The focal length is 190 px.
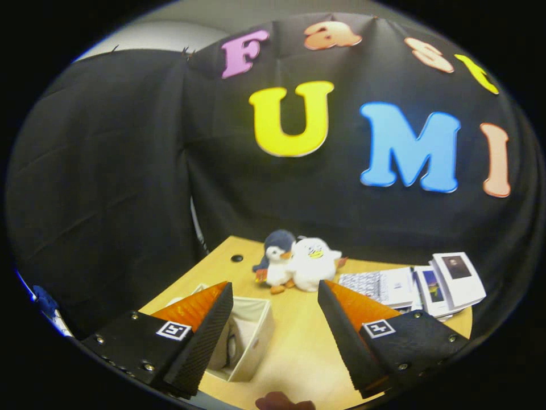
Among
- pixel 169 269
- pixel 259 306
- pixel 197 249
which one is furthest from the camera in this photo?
pixel 197 249

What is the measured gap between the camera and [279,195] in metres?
0.766

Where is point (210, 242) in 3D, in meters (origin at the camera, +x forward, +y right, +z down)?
(1.183, -0.420, 0.284)

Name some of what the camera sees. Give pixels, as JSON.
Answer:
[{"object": "worktop", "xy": [299, 353]}, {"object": "white storage box", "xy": [248, 336]}]

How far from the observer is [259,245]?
88.7 centimetres

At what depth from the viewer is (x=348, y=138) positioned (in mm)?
544

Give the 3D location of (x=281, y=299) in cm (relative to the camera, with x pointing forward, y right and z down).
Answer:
(53.5, 2.7, 35.3)

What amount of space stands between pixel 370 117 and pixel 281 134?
13.19 inches

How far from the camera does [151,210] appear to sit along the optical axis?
2.833ft

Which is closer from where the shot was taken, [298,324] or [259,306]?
[259,306]

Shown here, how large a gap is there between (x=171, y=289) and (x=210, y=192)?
0.621 m

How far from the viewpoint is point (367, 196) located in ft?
1.882

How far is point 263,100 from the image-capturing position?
0.650 metres

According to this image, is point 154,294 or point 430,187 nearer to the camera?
point 430,187

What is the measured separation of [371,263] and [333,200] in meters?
0.342

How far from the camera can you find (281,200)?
769mm

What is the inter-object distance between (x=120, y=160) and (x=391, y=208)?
1.161m

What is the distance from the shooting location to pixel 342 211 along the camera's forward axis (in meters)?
0.643
